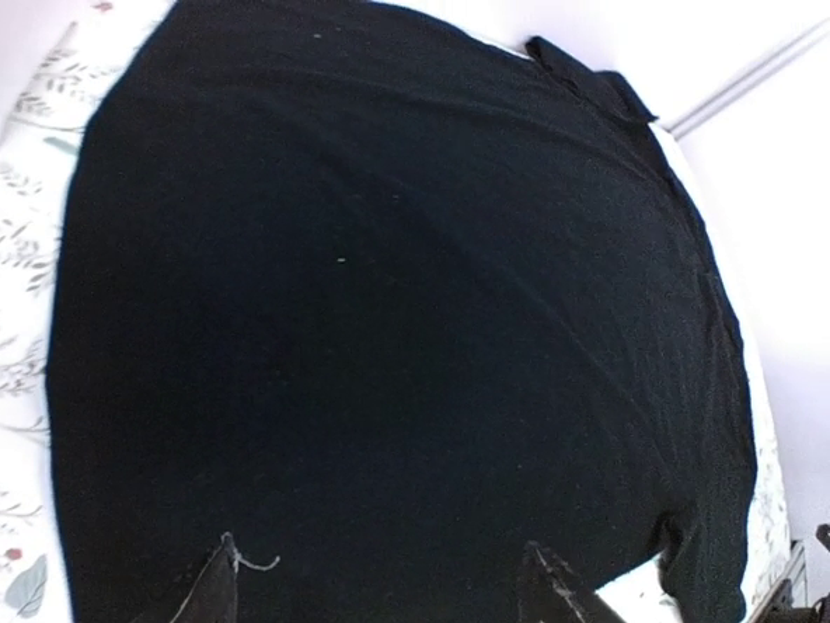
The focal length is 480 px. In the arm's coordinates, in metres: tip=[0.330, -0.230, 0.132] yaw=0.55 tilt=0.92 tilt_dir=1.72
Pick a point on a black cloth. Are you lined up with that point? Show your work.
Black cloth: pixel (396, 323)
Going straight down, the gripper lands at: (251, 534)
Error right in the picture ≈ 0.075 m
Error up in the picture ≈ 0.117 m
Picture right, in the arm's axes = (cos(yaw), sin(yaw)) = (cos(0.55), sin(0.55)) = (0.853, 0.523)
Picture up, in the arm's axes = (-sin(yaw), cos(yaw)) = (-0.523, 0.853)
Move = error right × picture right + error up × picture up = 0.075 × (0.853, 0.523) + 0.117 × (-0.523, 0.853) = (0.003, 0.139) m
Target = tip + move = (0.330, -0.230) + (0.003, 0.139) = (0.333, -0.091) m
Distance to move = √(0.003² + 0.139²) = 0.139 m
Lined up (within 0.02 m)? 0.139 ≥ 0.02, so no
